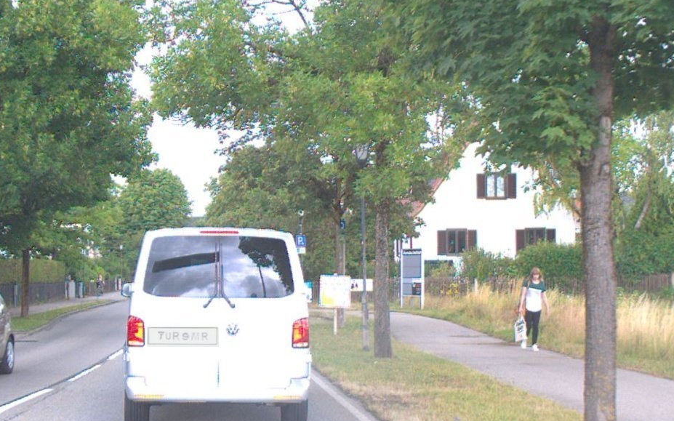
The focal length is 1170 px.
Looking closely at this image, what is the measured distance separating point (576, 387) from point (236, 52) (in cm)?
722

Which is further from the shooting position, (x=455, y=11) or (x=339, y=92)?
(x=339, y=92)

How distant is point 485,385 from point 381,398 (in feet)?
8.51

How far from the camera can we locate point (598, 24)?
922cm

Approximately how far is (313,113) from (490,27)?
991cm

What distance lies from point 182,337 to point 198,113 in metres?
10.1

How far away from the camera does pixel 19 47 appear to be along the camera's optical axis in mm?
32696

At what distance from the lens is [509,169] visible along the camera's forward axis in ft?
30.5

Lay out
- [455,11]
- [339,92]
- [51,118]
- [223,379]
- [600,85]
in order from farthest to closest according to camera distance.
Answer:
[51,118] > [339,92] > [223,379] > [455,11] > [600,85]

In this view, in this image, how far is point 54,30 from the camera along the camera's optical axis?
3244 centimetres

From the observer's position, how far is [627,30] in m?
9.34

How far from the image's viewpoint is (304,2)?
778 inches

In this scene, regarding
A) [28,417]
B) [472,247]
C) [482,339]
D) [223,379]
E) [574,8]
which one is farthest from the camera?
[472,247]

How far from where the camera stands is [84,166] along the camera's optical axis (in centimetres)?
3376

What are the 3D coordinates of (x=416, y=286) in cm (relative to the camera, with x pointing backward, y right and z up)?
(-4585, 307, -280)

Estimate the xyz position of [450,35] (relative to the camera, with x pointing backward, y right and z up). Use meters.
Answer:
(-9.54, 0.90, 1.33)

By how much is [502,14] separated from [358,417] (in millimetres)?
5247

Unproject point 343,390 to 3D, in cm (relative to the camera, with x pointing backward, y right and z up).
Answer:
(-1633, 8, -238)

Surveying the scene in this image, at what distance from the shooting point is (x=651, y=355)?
21.4m

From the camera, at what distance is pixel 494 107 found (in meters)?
9.31

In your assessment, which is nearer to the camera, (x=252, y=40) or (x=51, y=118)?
(x=252, y=40)

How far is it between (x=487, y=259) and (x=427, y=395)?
39.1 metres
